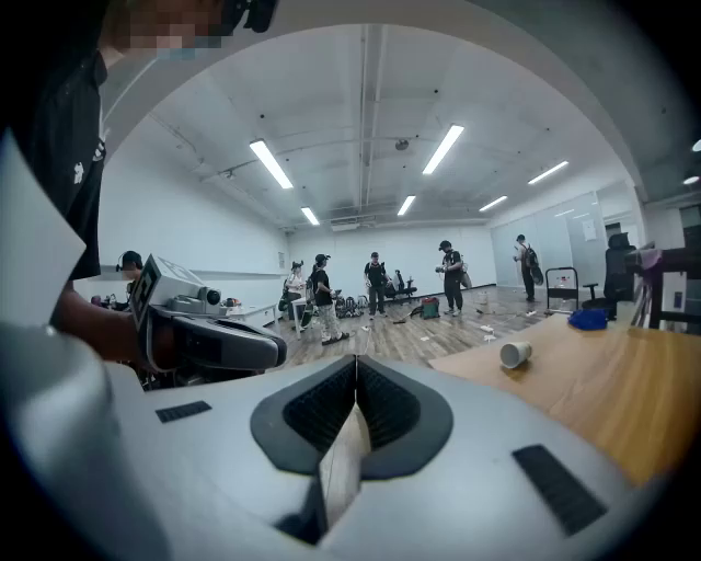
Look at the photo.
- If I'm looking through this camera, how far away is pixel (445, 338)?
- Close to 2.19 m.
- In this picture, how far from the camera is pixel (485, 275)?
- Roughly 5.54 m.
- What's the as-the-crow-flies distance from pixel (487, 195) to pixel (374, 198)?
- Just about 4.30 m.
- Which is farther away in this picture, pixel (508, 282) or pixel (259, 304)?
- pixel (508, 282)
